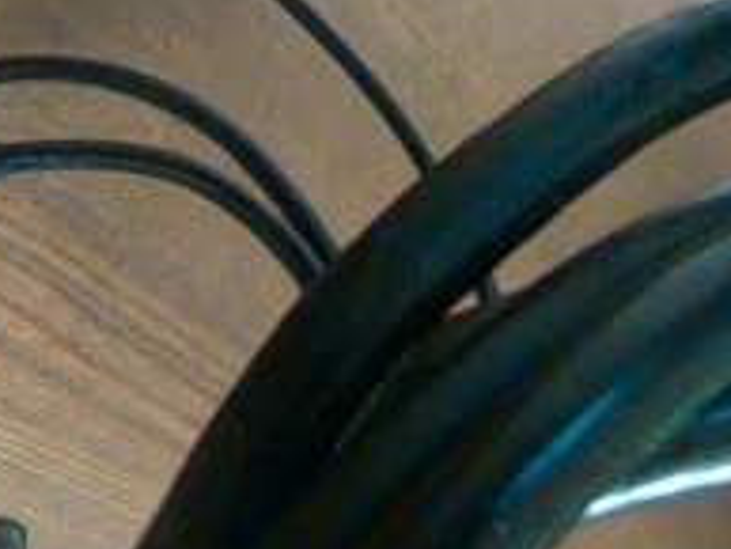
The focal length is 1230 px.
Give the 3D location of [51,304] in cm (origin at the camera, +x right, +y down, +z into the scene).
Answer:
(-8.9, 0.9, 34.2)

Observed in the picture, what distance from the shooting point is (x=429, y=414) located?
0.075 m

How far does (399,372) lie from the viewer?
7.9cm

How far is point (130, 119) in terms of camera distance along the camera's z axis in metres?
0.355

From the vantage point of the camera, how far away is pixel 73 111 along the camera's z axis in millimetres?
336

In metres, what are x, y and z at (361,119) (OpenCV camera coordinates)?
(-0.003, -0.057, 0.451)

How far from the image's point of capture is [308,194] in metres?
0.432

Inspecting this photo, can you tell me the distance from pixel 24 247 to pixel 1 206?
15 mm

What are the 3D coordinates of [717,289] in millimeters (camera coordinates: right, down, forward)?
(20, 1, 78)

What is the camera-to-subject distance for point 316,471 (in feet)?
0.250

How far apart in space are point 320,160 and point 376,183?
0.037 metres

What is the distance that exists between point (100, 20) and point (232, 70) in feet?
0.196

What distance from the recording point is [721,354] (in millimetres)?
78

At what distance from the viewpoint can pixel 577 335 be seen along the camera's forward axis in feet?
0.249

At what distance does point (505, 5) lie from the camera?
20.45 inches
